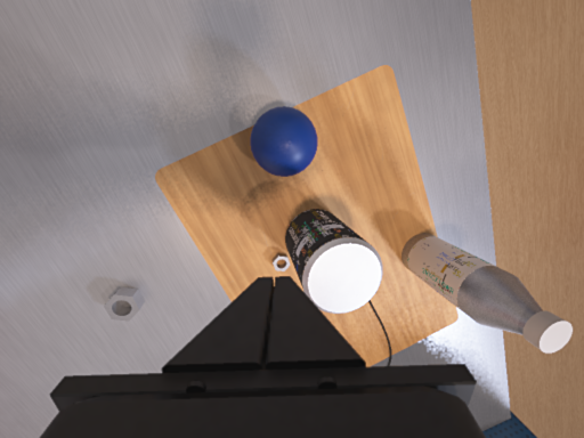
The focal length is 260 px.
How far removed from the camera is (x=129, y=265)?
0.303m

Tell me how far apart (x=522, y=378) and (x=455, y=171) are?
2493mm

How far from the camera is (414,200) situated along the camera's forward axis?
34.3cm

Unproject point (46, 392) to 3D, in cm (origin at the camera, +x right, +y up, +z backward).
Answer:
(-30.7, -21.7, -32.9)

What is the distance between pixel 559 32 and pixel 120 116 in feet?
6.316

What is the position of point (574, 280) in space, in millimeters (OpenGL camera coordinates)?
(1861, -402, -1741)

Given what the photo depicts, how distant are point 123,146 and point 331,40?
0.788 ft

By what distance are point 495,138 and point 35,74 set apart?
5.645 ft

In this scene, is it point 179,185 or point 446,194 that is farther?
point 446,194

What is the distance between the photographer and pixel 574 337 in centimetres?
190.3

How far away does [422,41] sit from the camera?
0.954ft

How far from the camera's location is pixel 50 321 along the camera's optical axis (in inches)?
12.03

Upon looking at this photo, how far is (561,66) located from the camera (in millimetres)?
1309

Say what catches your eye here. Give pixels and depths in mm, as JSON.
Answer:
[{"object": "bottle", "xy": [484, 291], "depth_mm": 244}, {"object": "ball", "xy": [283, 142], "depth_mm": 230}, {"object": "can", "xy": [332, 261], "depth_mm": 221}, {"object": "nut", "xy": [284, 265], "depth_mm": 331}]

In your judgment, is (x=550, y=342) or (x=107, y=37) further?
(x=107, y=37)

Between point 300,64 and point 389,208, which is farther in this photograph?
point 389,208

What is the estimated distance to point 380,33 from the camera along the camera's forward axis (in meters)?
0.281

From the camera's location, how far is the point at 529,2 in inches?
47.13
